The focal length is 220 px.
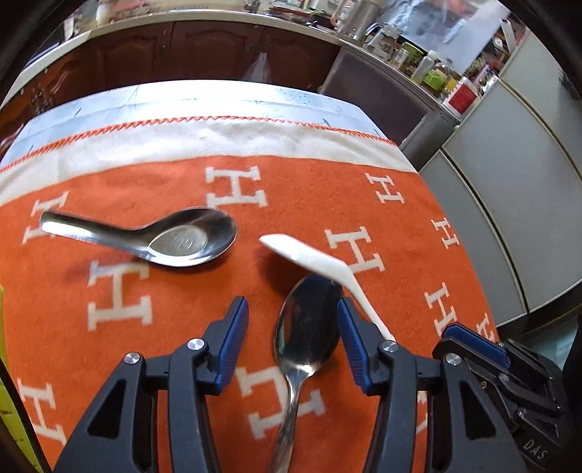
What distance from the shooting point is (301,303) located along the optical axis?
12.1 centimetres

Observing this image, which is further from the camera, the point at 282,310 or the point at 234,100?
the point at 234,100

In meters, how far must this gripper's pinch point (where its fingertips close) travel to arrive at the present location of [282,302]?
0.007

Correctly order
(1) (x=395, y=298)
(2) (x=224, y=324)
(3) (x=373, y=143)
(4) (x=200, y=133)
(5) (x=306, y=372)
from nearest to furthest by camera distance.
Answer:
(2) (x=224, y=324) → (5) (x=306, y=372) → (1) (x=395, y=298) → (4) (x=200, y=133) → (3) (x=373, y=143)

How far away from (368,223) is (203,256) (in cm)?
14.7

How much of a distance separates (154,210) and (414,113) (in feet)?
2.487

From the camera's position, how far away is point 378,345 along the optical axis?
0.079 m

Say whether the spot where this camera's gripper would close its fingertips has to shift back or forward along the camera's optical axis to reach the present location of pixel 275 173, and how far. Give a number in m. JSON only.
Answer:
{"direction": "forward", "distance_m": 0.060}

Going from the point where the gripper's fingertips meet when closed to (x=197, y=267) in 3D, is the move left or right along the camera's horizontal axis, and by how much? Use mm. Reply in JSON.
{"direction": "left", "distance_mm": 56}

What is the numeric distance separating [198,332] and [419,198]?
29.8cm

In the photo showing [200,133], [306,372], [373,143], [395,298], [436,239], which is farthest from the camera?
[373,143]

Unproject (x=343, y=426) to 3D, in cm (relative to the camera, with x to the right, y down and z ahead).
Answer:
(3.4, 11.3, 10.4)

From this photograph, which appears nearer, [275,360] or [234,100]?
[275,360]

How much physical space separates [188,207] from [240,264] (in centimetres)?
5.7

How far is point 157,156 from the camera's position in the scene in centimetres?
15.8

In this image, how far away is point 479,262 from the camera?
1.499ft

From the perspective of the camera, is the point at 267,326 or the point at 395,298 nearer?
the point at 267,326

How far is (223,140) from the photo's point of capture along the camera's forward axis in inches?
7.54

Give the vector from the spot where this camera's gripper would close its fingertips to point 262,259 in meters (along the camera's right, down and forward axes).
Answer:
(-0.017, -0.027, 0.015)

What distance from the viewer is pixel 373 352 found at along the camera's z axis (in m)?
0.075

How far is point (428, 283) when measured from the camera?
0.189 meters

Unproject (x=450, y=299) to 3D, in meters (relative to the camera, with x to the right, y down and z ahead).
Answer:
(0.174, 0.057, 0.190)

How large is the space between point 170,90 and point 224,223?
10.17 inches

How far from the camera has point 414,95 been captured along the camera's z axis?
513 mm

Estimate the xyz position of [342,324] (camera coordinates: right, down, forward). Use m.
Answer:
(0.027, 0.040, 0.108)

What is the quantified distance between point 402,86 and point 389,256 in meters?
0.712

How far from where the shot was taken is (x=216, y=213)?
13.8 centimetres
